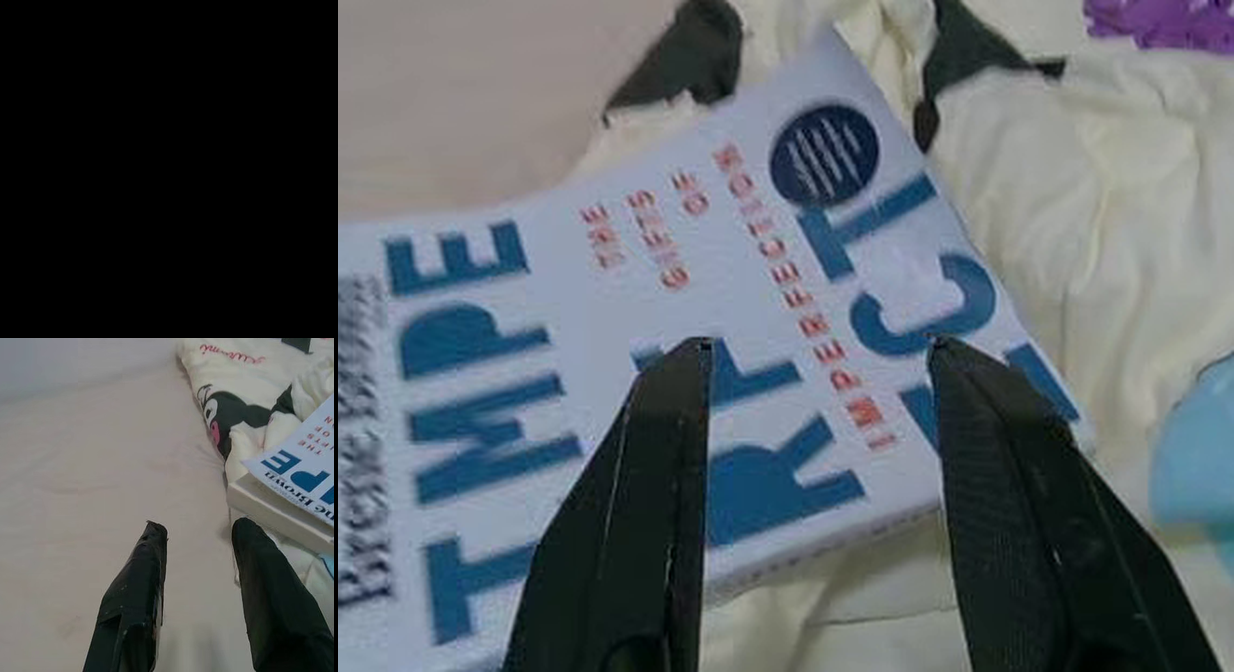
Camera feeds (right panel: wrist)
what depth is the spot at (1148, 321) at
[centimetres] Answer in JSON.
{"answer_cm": 22.7}
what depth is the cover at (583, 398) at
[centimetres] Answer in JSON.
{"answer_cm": 22.7}
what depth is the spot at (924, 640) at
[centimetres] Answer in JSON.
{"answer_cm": 22.0}
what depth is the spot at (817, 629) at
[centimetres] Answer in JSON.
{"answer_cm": 21.0}
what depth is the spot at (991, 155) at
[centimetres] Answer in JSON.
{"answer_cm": 26.2}
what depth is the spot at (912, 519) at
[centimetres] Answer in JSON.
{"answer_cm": 21.2}
